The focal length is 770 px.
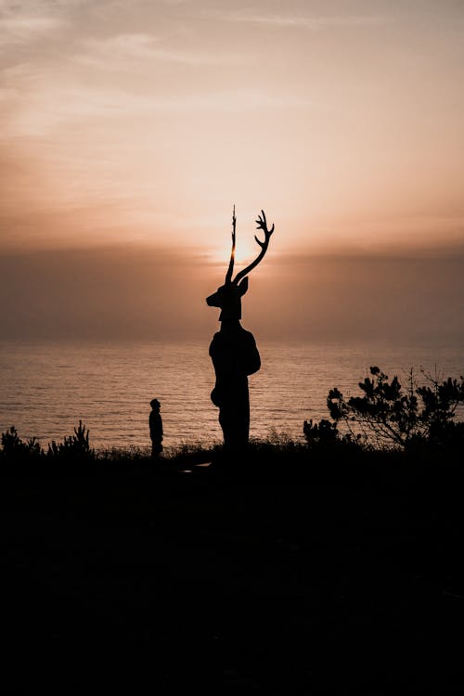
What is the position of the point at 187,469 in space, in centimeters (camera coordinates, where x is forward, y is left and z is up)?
(1561, 90, -246)

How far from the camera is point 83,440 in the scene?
18031 mm

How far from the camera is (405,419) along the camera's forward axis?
23.0 m

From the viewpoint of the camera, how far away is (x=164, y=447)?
2367 centimetres

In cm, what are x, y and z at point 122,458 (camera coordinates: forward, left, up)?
(1803, 258, -260)

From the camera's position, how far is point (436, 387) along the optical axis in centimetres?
2264

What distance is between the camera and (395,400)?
75.5ft

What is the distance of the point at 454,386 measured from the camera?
71.1 ft

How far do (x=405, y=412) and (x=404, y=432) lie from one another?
0.61m

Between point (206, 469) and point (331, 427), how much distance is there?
7.54 m

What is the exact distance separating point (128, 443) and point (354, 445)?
5912 centimetres

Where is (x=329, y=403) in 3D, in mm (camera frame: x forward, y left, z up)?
(23047, -2938, -1657)

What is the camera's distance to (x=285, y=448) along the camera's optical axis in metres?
16.5

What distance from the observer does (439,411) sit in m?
22.0

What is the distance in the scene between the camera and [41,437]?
77250 millimetres
